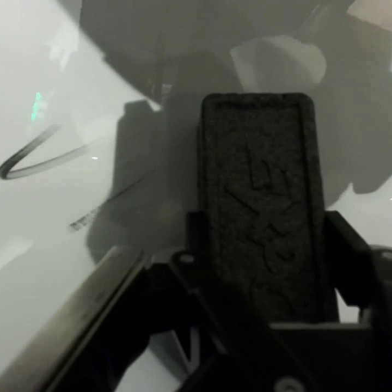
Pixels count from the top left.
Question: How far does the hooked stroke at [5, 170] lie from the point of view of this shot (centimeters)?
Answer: It's roughly 17.6 cm from the lens.

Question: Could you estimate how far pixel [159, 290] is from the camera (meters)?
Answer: Looks like 0.116 m.

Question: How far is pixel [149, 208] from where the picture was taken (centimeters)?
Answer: Estimated at 17.8 cm.

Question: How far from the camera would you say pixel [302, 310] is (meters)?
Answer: It's 0.145 m away.

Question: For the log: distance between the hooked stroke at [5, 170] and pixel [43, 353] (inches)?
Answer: I get 4.5 in.

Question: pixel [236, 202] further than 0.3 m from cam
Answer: No

